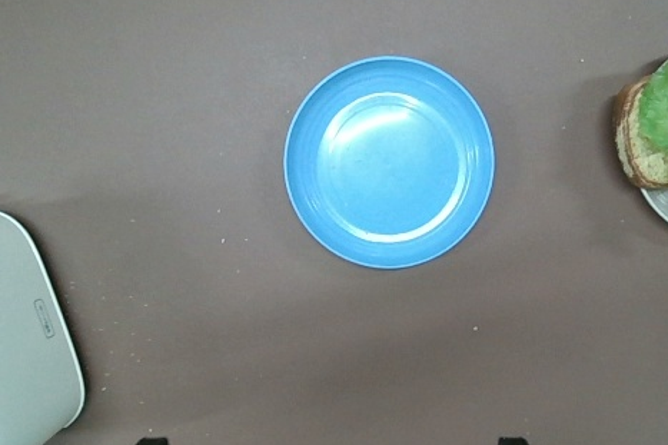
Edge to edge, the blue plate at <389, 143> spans 197mm.
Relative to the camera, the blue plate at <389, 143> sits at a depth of 534mm.
